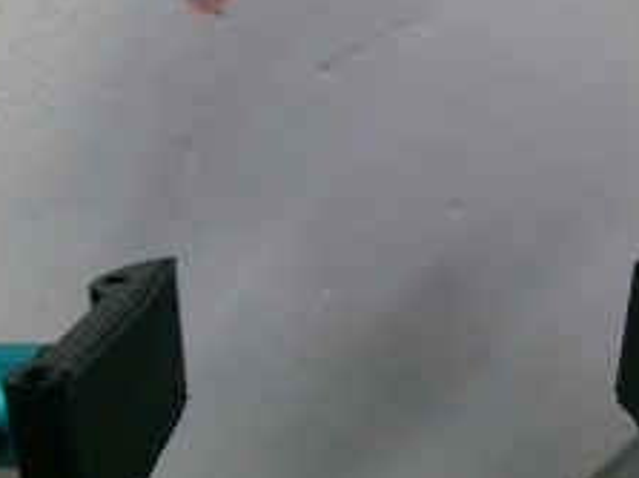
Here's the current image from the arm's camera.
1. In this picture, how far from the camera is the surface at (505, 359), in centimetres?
15.6 centimetres
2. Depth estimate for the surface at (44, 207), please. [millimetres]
160 millimetres
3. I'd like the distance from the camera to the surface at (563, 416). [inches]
6.2 inches
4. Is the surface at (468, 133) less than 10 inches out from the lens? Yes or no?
yes
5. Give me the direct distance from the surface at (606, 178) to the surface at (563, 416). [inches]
2.4 inches
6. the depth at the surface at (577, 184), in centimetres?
14.5 centimetres
